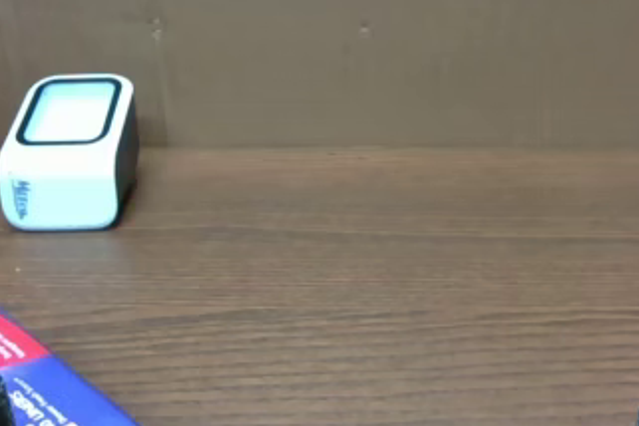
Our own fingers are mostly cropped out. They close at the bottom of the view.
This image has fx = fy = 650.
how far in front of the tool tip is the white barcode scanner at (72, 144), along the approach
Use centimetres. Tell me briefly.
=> 38.9 cm along the approach axis.
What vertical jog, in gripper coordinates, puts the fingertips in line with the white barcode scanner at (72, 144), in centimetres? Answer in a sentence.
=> The TCP, moving up or down in gripper coordinates to center on the white barcode scanner at (72, 144), needs to go 11.6 cm down.
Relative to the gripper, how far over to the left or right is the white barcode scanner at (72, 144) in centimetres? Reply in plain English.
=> 19.4 cm left to line up with the white barcode scanner at (72, 144).
